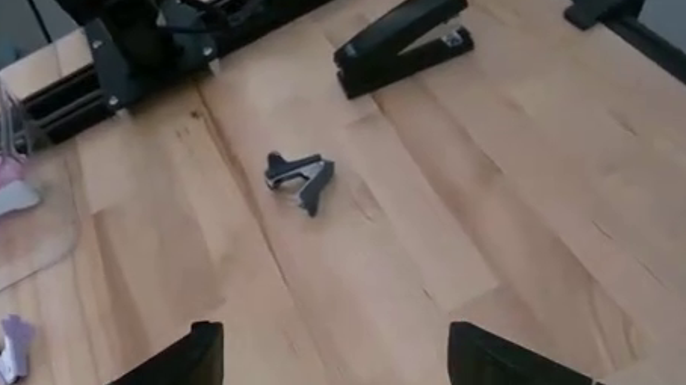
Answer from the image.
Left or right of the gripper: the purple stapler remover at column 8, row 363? left
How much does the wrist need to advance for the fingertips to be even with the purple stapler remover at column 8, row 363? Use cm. approximately 24.3 cm
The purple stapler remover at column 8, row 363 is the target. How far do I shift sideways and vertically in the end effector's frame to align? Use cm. 24.3 cm left and 15.4 cm down
